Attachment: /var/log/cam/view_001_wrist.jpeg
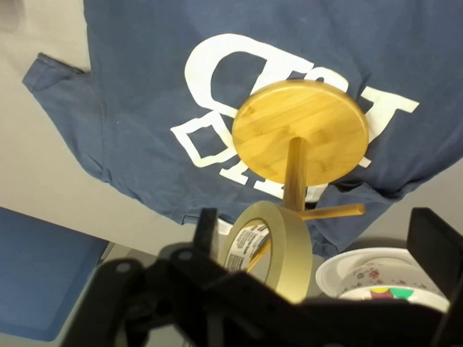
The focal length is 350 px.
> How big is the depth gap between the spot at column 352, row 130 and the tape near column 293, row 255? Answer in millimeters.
About 138 mm.
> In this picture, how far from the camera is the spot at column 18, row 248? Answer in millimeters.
About 943 mm.
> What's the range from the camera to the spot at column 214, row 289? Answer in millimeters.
About 92 mm.
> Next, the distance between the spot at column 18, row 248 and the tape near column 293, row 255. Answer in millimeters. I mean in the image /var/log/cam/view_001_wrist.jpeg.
About 922 mm.
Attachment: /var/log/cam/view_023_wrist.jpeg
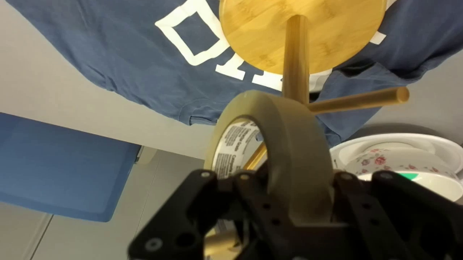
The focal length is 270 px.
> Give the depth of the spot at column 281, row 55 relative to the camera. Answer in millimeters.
About 312 mm.
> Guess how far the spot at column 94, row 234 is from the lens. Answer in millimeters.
About 1511 mm.
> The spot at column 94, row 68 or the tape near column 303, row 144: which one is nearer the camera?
The tape near column 303, row 144.
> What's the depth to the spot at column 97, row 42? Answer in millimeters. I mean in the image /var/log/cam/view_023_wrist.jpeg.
About 362 mm.
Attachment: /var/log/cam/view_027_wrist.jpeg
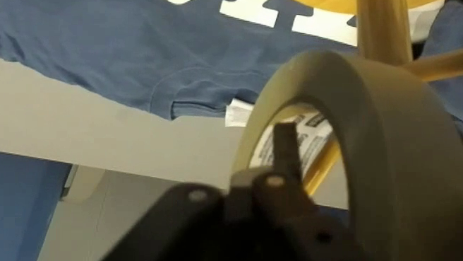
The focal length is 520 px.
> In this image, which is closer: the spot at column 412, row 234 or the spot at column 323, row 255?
The spot at column 323, row 255.
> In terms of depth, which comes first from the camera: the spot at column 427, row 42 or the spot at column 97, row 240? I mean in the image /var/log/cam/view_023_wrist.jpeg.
The spot at column 427, row 42.
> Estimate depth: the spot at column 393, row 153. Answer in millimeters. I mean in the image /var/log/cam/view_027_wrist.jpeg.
About 133 mm.
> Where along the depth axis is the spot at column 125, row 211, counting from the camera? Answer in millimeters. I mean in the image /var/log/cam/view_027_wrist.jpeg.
About 1740 mm.
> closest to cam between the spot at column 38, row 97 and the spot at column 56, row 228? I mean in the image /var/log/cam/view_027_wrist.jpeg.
The spot at column 38, row 97.
